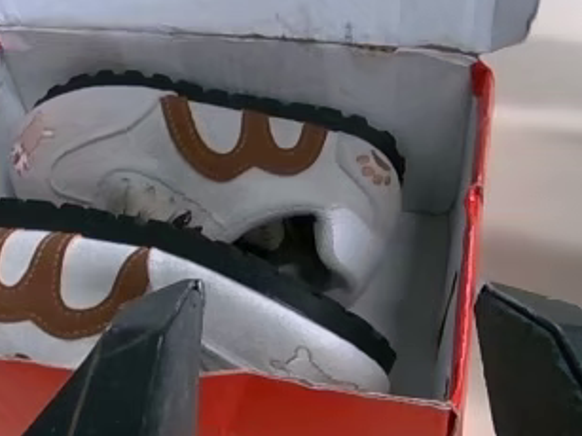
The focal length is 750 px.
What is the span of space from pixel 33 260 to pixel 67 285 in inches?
0.56

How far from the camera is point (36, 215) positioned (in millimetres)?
234

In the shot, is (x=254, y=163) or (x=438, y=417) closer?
(x=438, y=417)

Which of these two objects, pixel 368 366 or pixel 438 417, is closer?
pixel 438 417

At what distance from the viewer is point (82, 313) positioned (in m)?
0.214

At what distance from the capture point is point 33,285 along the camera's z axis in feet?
0.718

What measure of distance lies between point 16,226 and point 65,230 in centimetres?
1.8

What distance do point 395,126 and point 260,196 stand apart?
60 millimetres

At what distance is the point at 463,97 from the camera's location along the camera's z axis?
266 mm

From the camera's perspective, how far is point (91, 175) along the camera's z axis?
273 mm

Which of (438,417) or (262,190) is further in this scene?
(262,190)

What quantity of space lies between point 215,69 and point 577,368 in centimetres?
22.7

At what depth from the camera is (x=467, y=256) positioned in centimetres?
21.2

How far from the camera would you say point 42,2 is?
280 mm

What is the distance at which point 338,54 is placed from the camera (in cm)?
26.6

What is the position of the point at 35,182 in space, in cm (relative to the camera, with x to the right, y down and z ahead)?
(-9.7, -1.3, 28.1)

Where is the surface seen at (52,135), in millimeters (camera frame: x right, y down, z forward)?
(-89, -30, 276)

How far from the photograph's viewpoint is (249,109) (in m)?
0.272

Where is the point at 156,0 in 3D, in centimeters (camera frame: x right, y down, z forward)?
(-4.9, -7.8, 27.2)

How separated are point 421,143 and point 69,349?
148 mm

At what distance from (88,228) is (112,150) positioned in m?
0.054
